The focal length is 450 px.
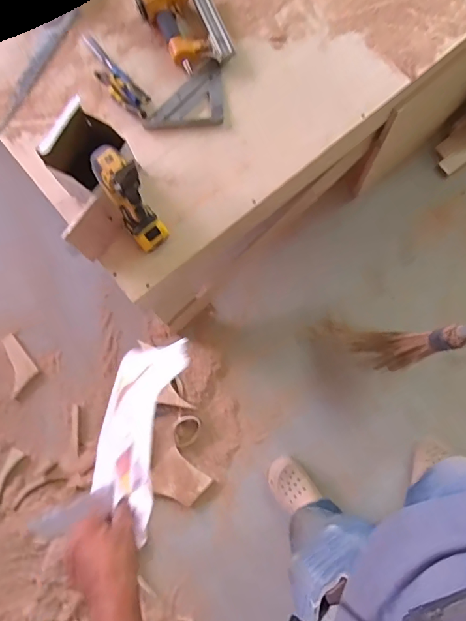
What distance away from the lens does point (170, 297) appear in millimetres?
1226

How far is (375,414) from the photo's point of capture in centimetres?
132.9

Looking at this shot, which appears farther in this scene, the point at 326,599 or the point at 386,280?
the point at 386,280

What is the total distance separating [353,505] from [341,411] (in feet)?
0.853

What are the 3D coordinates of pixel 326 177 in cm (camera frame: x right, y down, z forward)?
(27.9, -40.0, 134.8)

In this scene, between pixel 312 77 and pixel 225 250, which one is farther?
pixel 225 250

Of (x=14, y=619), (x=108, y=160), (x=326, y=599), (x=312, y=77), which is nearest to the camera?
(x=326, y=599)

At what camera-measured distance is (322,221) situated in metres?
1.415

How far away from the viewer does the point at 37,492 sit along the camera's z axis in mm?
1316

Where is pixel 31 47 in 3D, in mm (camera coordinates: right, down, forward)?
(-468, -608, 1043)

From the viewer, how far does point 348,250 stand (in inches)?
56.50

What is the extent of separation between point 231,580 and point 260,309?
787 mm

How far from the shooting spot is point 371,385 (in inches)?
53.37

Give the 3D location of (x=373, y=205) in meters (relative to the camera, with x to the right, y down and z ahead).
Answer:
(0.431, -0.321, 1.380)

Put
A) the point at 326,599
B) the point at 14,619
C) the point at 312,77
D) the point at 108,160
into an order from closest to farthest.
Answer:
1. the point at 326,599
2. the point at 108,160
3. the point at 312,77
4. the point at 14,619

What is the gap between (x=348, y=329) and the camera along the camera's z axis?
1.383 meters

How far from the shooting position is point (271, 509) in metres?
1.310

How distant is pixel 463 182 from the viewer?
1.414 m

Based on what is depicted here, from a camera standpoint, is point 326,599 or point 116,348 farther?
point 116,348

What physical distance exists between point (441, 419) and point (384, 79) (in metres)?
0.929

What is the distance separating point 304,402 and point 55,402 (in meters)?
0.757

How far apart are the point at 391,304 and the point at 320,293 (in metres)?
0.227

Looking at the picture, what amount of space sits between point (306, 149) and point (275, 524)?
1024 mm
